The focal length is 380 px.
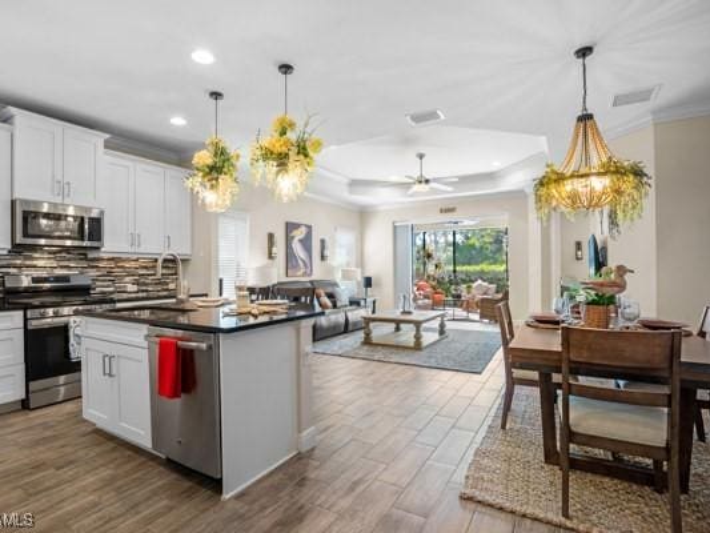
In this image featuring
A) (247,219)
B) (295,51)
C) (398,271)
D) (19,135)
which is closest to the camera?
(295,51)

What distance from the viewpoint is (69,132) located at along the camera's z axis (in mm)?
3919

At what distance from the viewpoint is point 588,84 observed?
3504mm

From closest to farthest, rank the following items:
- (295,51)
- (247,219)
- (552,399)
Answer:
(552,399)
(295,51)
(247,219)

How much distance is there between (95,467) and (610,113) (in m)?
5.66

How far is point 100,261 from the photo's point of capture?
455cm

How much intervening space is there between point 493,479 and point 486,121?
11.9ft

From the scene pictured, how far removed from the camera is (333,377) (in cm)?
435

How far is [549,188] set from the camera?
119 inches

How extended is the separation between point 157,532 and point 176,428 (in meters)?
0.59

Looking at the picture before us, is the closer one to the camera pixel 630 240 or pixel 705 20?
pixel 705 20

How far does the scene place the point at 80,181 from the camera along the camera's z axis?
13.2 ft

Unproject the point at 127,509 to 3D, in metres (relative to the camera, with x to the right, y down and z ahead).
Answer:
(-1.22, 1.30, 1.99)

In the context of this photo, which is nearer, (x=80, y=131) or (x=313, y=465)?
(x=313, y=465)

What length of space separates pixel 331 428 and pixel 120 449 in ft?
5.00

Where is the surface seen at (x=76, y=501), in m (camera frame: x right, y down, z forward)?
(-1.55, 1.31, 2.06)

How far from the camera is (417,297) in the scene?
1025 centimetres

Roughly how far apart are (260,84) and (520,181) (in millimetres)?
5807

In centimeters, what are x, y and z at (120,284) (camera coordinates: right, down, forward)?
(-300, 23, 476)

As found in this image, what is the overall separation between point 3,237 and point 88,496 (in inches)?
109

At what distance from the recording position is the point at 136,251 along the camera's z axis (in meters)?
4.65

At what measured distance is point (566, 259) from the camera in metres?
7.80
